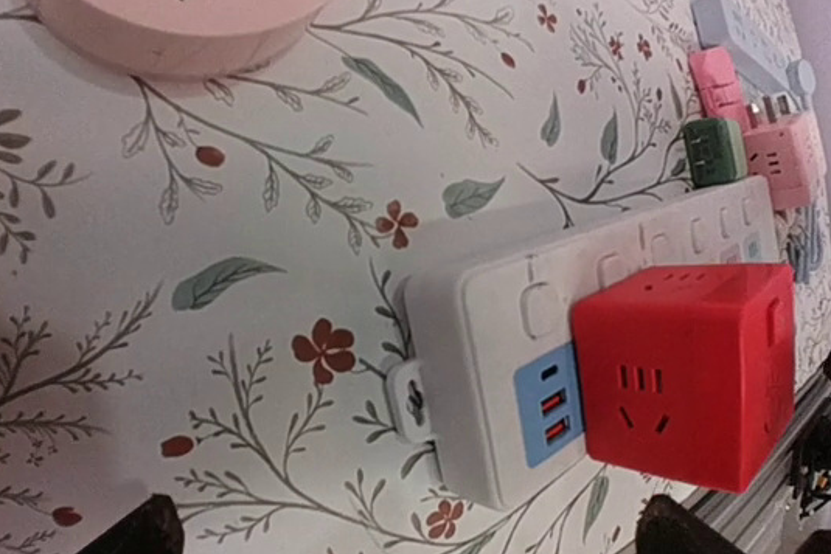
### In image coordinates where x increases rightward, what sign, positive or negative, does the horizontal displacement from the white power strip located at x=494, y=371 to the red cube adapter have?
Positive

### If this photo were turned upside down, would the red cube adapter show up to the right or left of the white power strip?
Left

